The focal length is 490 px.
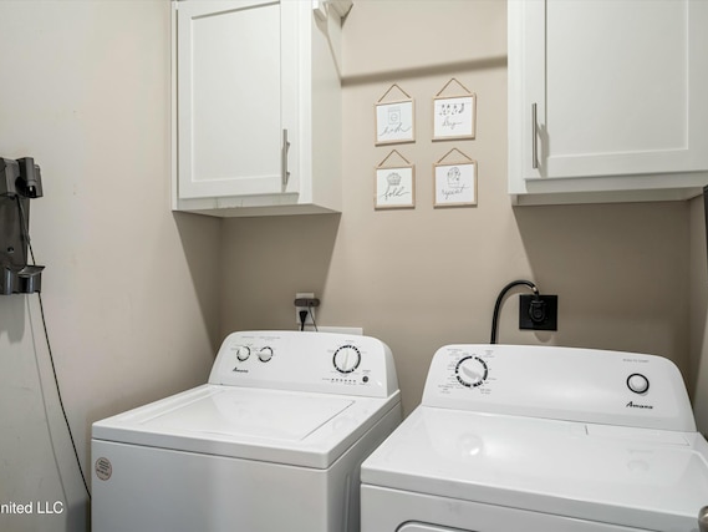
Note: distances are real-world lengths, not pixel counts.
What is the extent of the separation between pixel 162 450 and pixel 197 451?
0.10 m

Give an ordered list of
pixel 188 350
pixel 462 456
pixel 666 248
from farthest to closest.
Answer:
pixel 188 350, pixel 666 248, pixel 462 456

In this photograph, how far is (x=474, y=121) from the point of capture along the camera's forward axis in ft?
5.60

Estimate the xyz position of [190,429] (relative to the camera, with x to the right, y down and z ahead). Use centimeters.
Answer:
(-40, 40, 121)

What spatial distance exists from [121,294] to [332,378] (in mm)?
698

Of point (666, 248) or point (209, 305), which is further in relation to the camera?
point (209, 305)

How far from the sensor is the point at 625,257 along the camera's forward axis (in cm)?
156

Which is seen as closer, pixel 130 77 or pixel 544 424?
pixel 544 424

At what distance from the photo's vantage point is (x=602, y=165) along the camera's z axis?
1.28 m

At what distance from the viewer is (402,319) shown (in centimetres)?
179

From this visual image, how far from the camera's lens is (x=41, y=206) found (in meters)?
1.25

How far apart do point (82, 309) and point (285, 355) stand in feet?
2.04

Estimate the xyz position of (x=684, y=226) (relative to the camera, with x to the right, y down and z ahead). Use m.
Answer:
(1.01, -0.12, 1.51)

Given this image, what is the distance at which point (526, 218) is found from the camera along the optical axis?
166 cm

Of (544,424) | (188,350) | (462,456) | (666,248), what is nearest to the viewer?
(462,456)

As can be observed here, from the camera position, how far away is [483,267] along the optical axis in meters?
1.70

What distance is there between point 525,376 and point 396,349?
0.53 meters

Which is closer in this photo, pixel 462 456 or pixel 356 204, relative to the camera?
pixel 462 456

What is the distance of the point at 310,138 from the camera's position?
1579 mm

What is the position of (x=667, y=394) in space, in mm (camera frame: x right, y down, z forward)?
(803, 328, 1265)

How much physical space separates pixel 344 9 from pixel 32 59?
106 cm

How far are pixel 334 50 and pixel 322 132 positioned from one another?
338 mm

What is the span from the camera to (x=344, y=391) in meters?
1.54
